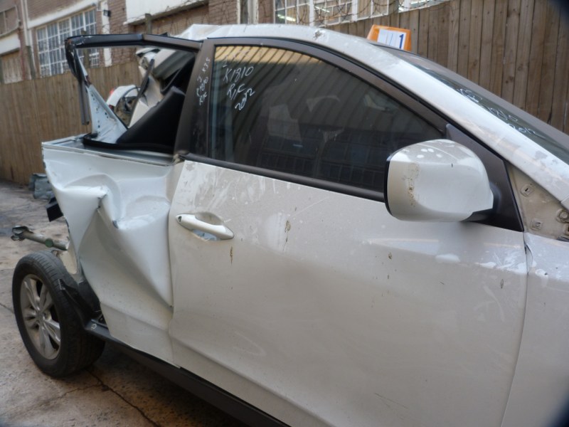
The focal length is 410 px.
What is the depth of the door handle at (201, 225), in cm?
126.8
